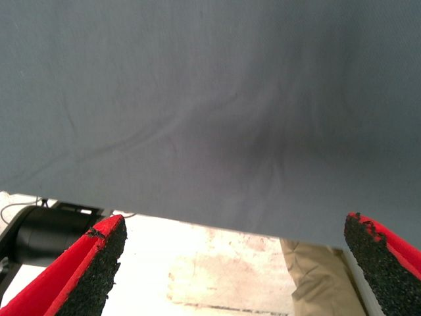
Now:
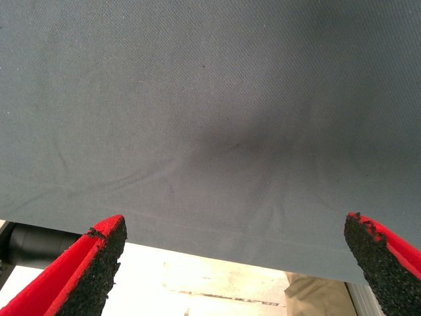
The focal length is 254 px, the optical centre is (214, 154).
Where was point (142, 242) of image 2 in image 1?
[147, 212]
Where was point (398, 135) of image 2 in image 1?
[387, 78]
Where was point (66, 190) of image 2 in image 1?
[74, 155]
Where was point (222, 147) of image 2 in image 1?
[221, 99]
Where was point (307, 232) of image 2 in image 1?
[308, 192]
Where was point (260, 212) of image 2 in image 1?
[261, 171]
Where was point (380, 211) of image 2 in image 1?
[377, 164]
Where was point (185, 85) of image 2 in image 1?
[186, 35]
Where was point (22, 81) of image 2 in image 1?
[35, 38]
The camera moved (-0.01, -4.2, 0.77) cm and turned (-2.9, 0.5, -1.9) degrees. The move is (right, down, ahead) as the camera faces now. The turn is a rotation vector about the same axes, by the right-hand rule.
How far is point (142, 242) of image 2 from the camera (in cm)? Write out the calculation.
In image 1: (147, 212)
Lens distortion: small
With the camera's turn undone = (147, 212) rotated by (2.9, -0.5, 1.9) degrees = (144, 196)
Parallax in y = 196 - 242 = -46 px
Pixels from centre = 196 - 154 = 42 px
Depth = (focal length * move down - pixels from centre * move ahead) / parallax = (254 * (-4.2) - 42 * 0.77) / (-46) = (-1066.8 - 32.34) / (-46) = -1099.14 / (-46) = 23.9 cm
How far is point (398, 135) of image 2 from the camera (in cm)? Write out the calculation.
In image 1: (387, 78)
Lens distortion: small
With the camera's turn undone = (387, 78) rotated by (2.9, -0.5, 1.9) degrees = (389, 70)
Parallax in y = 70 - 135 = -65 px
Pixels from centre = 70 - 154 = -84 px
Depth = (focal length * move down - pixels from centre * move ahead) / parallax = (254 * (-4.2) - (-84) * 0.77) / (-65) = (-1066.8 - (-64.68)) / (-65) = -1002.12 / (-65) = 15.4 cm
